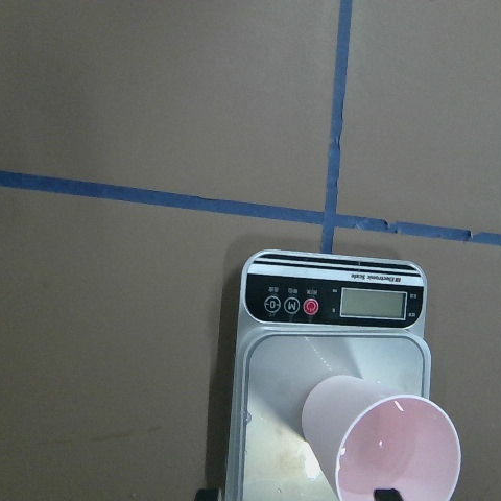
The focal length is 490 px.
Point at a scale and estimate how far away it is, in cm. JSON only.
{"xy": [323, 315], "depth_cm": 35.6}
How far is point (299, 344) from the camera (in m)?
0.339
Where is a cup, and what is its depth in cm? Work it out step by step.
Pixel: (411, 451)
Opposite edges: (306, 438), (457, 438)
Apparent size = 457 − 306 = 151 px
Real size ≈ 9.1 cm
Distance = focal length × real size / apparent size = 490 × 9.1 / 151 = 29.5 cm
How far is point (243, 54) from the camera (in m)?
0.355
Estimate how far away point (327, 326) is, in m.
0.358
